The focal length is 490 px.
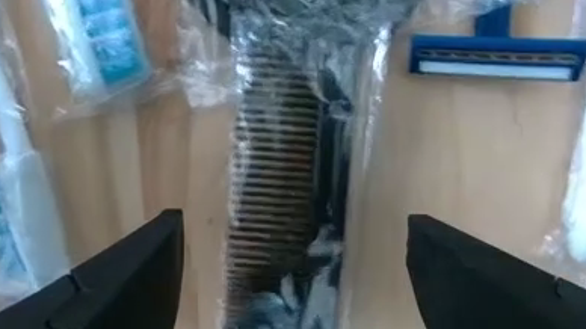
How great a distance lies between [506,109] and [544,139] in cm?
1.4

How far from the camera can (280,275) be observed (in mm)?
121

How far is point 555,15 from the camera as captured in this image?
141 millimetres

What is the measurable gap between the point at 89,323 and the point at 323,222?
0.231ft

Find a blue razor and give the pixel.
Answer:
(500, 55)

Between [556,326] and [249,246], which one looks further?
[249,246]

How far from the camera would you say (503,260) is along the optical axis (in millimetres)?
83

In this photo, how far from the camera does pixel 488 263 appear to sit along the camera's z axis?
3.22 inches

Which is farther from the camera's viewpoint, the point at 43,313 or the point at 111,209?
the point at 111,209

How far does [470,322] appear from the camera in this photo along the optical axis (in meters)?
0.081

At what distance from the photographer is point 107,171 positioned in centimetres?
13.4

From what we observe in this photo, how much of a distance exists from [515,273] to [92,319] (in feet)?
0.202

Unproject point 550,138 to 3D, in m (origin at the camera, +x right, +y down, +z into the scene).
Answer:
(0.072, -0.008, 0.145)

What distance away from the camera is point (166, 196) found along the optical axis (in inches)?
5.32

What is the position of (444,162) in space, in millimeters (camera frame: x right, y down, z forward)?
(42, -1, 142)

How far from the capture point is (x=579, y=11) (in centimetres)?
14.3

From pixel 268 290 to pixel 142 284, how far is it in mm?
49
